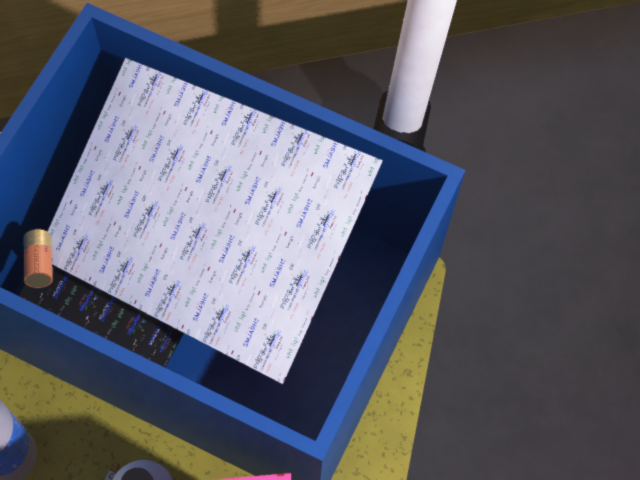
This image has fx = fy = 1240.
Q1. Please verify whether the lens is less than 0.8 metres from pixel <194, 220>. Format: JSON
A1. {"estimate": false}

Q2. Find out if the battery seen at <38, 258> is farther than 3 metres from the camera
Format: JSON
A2. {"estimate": false}

Q3. Range to pixel <24, 83>? Give it in metres. Format: JSON
A3. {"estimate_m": 1.72}

Q4. How far does the camera sit from pixel <340, 103>? Give it in metres. Format: JSON
A4. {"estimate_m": 1.41}

Q5. Report the depth value at pixel <373, 274>. Give it in metres. Format: JSON
A5. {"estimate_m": 1.33}

Q6. Can you tell how far pixel <96, 305> is from the camera? Give it in metres. Format: JSON
A6. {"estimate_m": 1.19}

